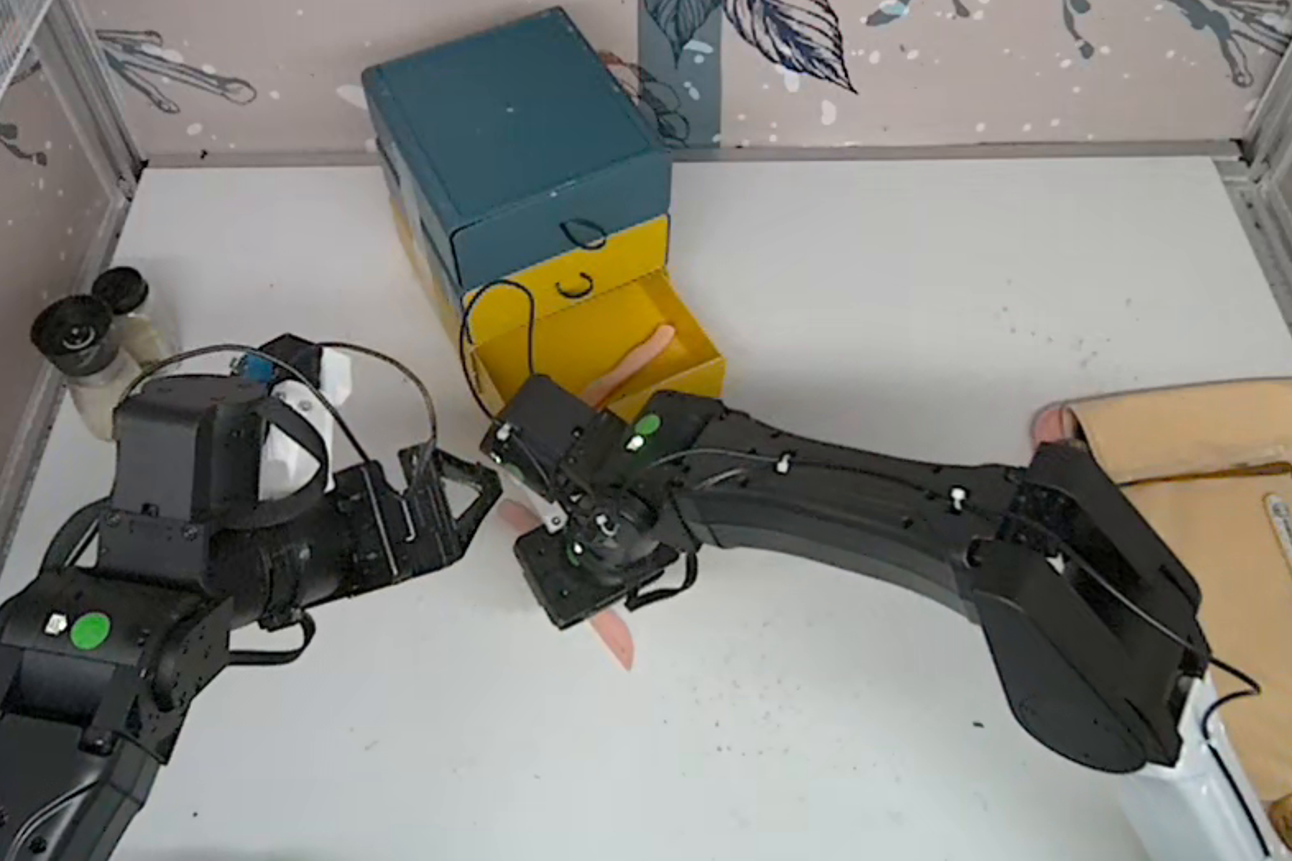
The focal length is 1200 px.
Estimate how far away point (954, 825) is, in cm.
82.3
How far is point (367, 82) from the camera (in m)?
0.995
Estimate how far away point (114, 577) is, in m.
0.542
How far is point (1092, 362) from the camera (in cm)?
106.8
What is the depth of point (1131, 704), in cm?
52.7
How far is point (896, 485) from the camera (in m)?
0.579
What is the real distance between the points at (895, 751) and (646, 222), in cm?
44.0
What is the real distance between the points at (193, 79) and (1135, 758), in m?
1.038
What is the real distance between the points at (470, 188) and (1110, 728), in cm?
56.9
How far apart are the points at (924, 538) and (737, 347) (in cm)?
52.4
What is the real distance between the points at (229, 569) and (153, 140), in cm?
80.5
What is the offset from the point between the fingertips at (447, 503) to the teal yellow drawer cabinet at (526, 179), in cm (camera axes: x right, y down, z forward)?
3.2, -21.0, 17.5
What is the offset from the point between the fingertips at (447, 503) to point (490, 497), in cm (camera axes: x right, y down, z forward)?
3.1, -1.2, -4.2
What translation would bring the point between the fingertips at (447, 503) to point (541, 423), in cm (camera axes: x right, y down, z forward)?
5.8, -5.1, -1.0
